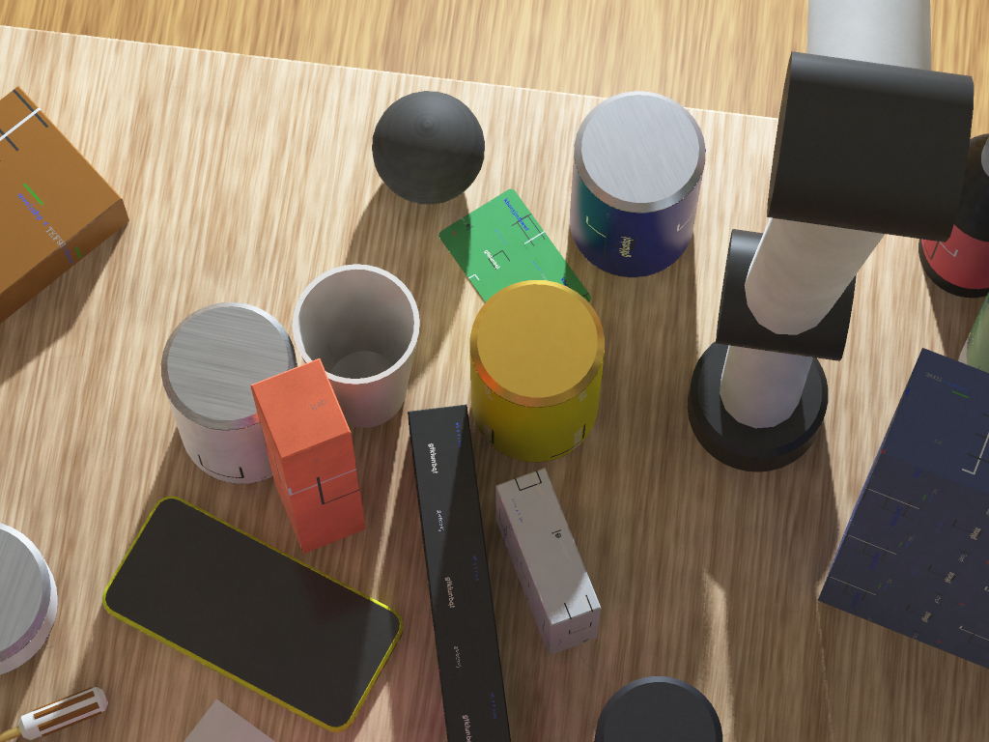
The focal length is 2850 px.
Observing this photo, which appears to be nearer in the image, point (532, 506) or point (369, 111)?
point (532, 506)

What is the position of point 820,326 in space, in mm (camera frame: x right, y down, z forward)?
(167, -23, 1455)

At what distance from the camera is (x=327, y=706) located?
5.231 ft

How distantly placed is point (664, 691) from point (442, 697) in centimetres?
14.7

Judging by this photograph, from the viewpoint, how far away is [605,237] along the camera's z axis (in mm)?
1634

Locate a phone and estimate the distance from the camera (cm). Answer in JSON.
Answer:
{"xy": [253, 613], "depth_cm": 161.2}

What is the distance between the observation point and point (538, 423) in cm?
157.7

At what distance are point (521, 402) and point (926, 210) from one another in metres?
0.563

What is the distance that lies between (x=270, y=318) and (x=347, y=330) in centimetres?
8.4

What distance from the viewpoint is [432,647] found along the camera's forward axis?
1614mm

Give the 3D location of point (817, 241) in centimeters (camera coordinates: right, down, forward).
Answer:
(12.8, -5.2, 113.1)

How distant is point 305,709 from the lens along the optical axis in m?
1.594

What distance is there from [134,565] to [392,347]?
193mm

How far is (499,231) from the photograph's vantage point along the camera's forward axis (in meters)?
1.696

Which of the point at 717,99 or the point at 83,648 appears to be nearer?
the point at 83,648

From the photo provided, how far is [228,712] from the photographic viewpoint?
1599mm

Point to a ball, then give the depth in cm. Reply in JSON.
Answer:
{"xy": [428, 147], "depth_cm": 164.5}

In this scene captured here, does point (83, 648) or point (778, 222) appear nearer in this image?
point (778, 222)

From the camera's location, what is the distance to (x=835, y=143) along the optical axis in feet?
3.286
